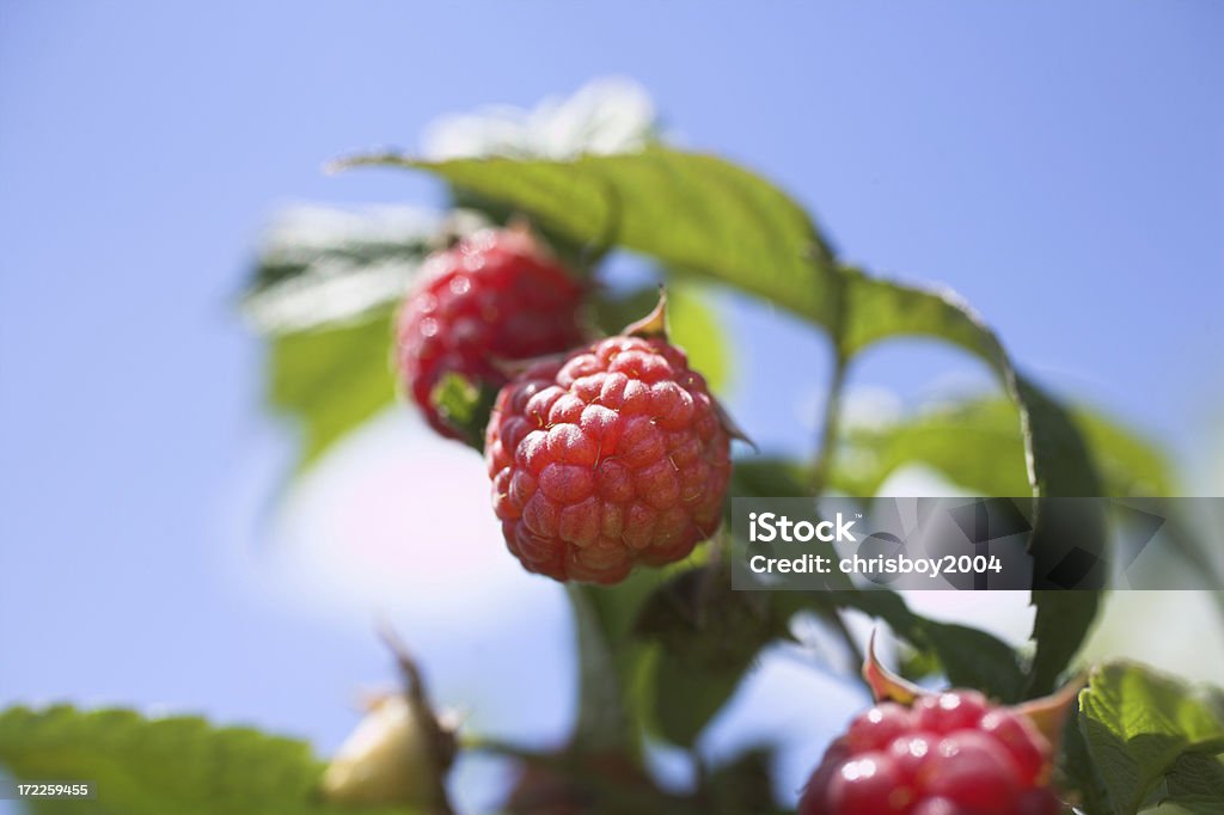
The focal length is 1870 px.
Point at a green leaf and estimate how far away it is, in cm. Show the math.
Position in the image: (773, 270)
Endpoints: (346, 160), (1099, 478)
Size in the image = √((1099 − 346)² + (478 − 160)²) = 817 px
True size ≈ 7.3 cm
Distance = focal length × true size / size in the image = 1870 × 7.3 / 817 = 16.7 cm
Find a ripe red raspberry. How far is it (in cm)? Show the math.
Position in the image: (607, 461)
Endpoints: (514, 552), (698, 373)
Size in the image = √((698 − 514)² + (552 − 373)²) = 257 px
True size ≈ 1.8 cm
Distance = focal length × true size / size in the image = 1870 × 1.8 / 257 = 13.1 cm
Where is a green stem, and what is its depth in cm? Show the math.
Position in the image: (830, 423)
Endpoints: (818, 496), (839, 349)
Size in the image = √((839 − 818)² + (496 − 349)²) = 148 px
True size ≈ 1.3 cm
Distance = focal length × true size / size in the image = 1870 × 1.3 / 148 = 16.4 cm
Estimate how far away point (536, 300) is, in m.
0.16
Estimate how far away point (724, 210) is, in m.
0.17
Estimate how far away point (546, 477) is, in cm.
13.0
